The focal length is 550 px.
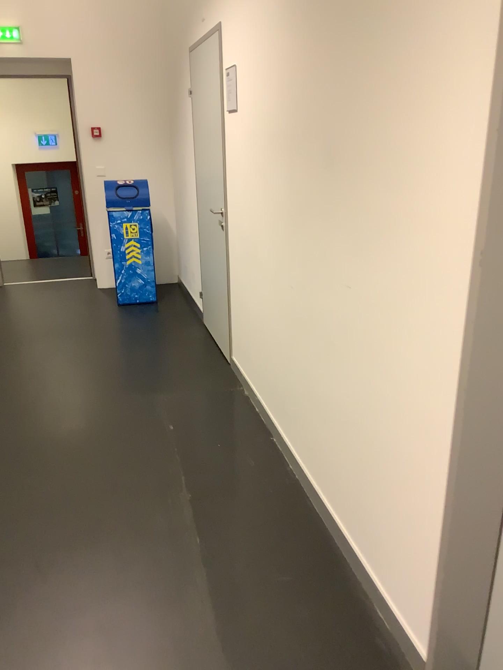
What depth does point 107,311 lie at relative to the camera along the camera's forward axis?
4.89 meters

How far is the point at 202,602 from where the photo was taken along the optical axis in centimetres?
183

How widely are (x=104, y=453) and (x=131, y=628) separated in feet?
3.54

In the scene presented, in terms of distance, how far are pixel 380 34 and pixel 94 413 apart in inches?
94.2

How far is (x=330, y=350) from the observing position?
1995mm

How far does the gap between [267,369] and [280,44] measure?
1.48m

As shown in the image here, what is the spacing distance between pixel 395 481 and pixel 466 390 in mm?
493

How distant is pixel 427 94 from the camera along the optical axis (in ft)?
4.12

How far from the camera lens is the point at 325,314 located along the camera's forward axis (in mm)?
2008

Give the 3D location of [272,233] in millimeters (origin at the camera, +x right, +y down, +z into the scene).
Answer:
(100, -430, 2516)

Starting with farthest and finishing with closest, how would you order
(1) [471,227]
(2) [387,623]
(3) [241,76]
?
(3) [241,76], (2) [387,623], (1) [471,227]

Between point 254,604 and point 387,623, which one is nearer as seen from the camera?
point 387,623

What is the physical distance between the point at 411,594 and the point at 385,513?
0.23m

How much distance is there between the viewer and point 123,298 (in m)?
4.92

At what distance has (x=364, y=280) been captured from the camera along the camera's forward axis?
65.7 inches

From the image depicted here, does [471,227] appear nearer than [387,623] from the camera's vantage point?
Yes

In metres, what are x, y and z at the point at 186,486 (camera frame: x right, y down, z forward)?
(-0.28, 0.70, 2.44)

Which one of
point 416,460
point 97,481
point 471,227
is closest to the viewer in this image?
point 471,227

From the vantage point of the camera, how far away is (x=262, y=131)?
8.18ft

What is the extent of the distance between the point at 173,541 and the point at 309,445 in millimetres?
668

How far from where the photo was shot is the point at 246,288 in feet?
10.0

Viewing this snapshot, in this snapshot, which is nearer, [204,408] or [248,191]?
[248,191]

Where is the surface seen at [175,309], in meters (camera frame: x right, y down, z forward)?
(-0.66, -0.17, 4.90)
